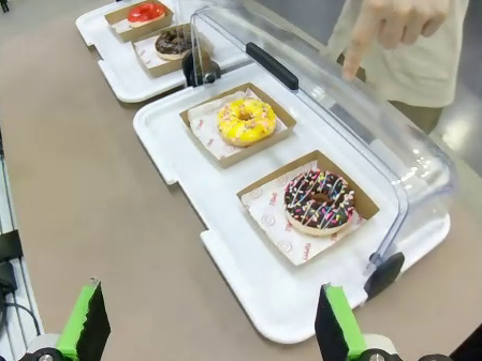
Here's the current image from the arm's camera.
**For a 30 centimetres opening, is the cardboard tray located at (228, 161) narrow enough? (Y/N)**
Y.

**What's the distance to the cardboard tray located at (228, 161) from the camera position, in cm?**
Approximately 57.8 centimetres.

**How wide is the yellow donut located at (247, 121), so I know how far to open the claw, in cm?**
Approximately 8.9 centimetres.

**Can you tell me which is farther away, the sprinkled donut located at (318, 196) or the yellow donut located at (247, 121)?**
The yellow donut.

